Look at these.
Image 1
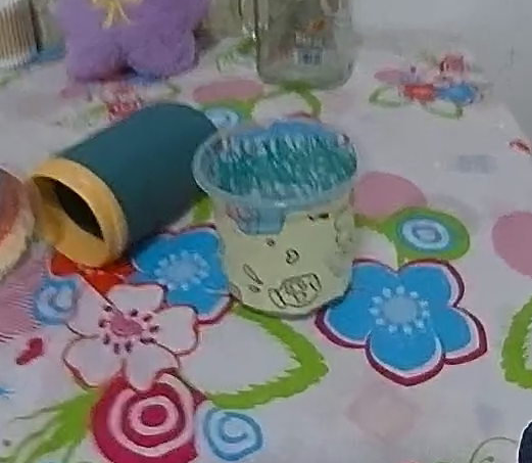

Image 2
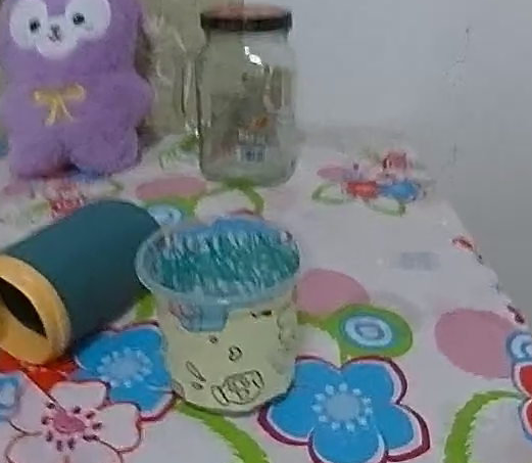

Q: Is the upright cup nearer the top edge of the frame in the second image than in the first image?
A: no
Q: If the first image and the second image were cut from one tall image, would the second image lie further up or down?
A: up
